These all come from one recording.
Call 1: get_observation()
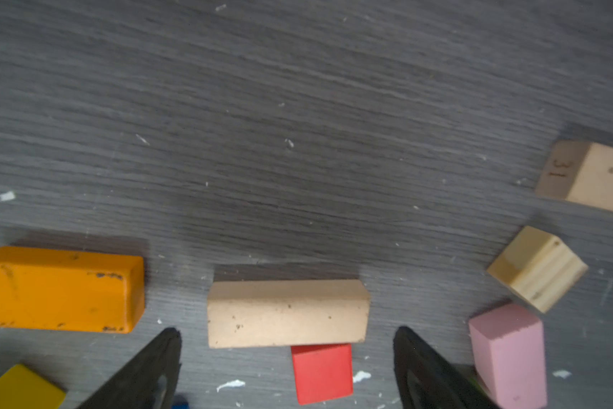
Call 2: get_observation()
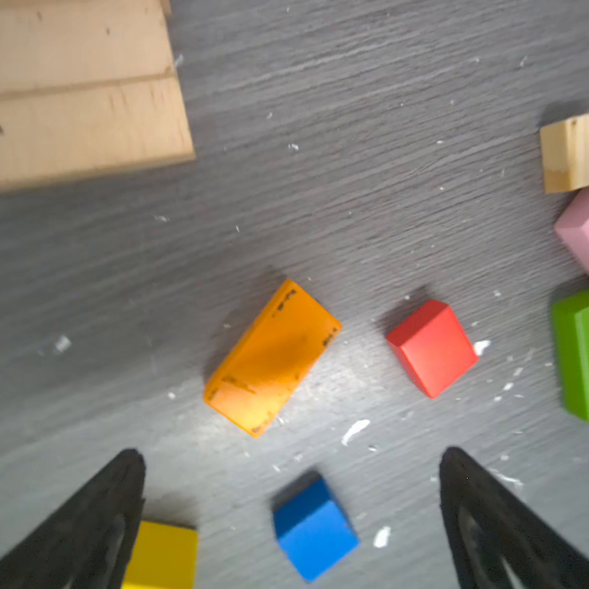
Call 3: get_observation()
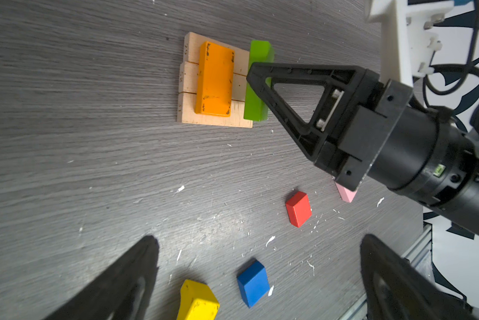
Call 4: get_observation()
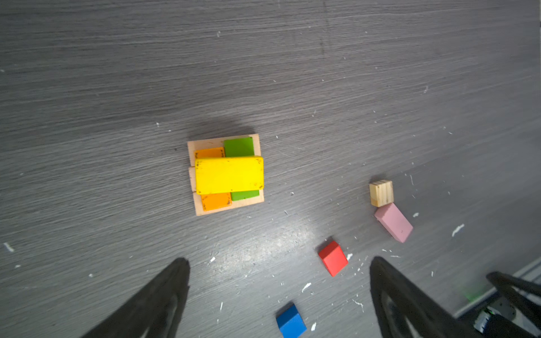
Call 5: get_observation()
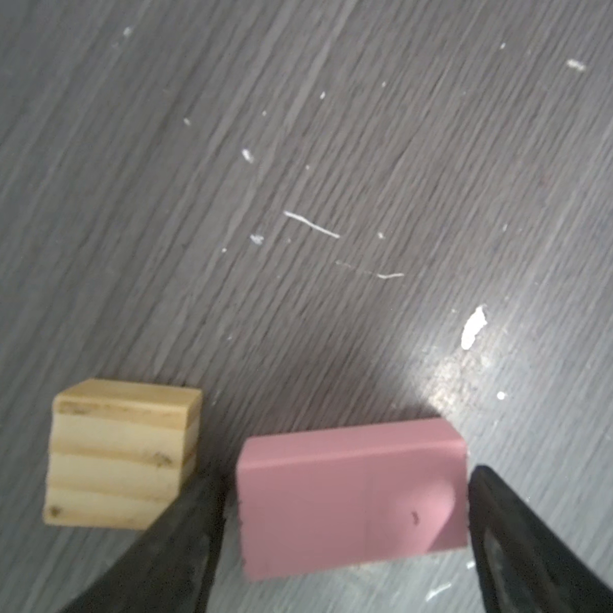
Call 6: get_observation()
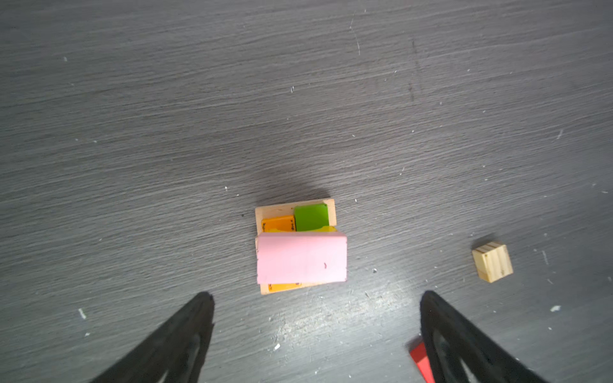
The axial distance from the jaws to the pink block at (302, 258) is 0.041m.
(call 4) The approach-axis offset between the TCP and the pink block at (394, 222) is 0.147m.
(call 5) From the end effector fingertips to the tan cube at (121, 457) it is 0.055m.
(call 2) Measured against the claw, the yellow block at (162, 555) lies left.
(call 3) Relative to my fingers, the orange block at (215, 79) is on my left.
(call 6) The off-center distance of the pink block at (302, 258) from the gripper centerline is 0.006m to the left.
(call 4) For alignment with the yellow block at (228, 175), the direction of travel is left.
